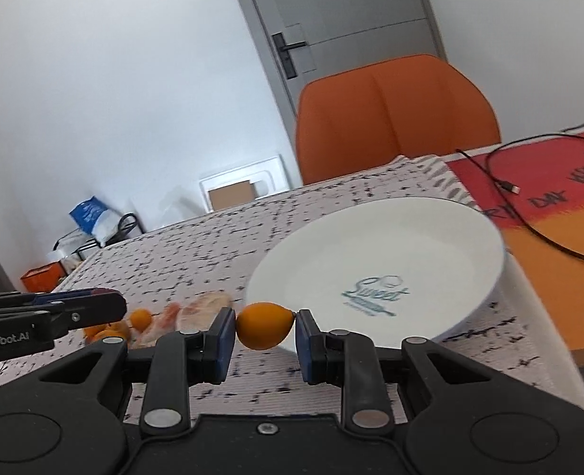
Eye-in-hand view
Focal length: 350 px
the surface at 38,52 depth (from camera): 153.0 cm
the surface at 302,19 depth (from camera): 144.9 cm
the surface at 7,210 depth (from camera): 204.1 cm
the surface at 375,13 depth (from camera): 140.7 cm
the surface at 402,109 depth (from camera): 76.2 cm
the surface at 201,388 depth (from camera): 24.6 cm
